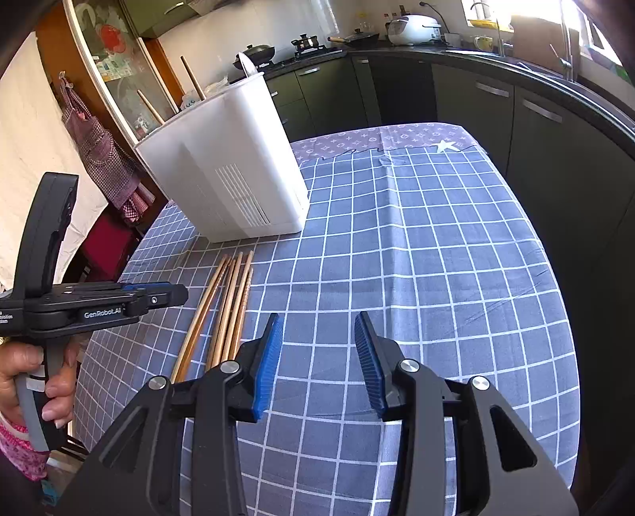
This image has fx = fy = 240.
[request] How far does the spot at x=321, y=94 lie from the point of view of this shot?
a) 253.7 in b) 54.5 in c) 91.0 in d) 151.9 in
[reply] b)
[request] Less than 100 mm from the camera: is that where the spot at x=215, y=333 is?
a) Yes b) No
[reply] b)
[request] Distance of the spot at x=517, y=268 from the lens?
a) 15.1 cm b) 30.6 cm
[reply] a)
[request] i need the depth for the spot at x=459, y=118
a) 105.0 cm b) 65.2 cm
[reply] b)
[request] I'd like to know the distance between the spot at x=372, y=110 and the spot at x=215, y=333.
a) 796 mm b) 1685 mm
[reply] b)
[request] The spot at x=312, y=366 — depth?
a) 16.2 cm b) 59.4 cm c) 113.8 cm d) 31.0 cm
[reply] a)
